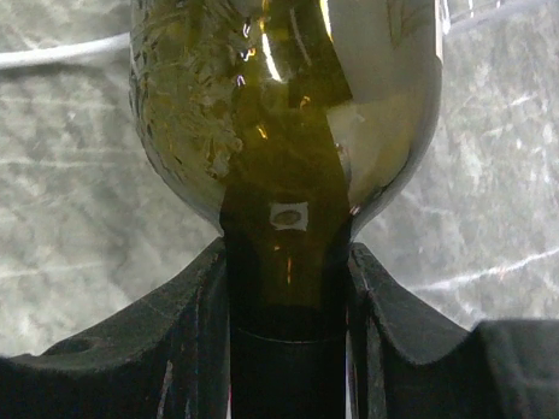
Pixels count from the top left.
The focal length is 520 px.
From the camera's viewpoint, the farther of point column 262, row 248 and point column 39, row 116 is point column 39, row 116.
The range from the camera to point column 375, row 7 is 11 centimeters.
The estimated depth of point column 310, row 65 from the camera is 10 centimeters.
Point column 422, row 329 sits 8 centimeters from the camera.
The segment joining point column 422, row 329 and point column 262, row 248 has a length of 5 centimeters.
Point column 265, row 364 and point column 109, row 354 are 5 centimeters apart.
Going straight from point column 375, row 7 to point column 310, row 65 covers 2 centimeters.
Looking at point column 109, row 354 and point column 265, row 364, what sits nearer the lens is point column 109, row 354.
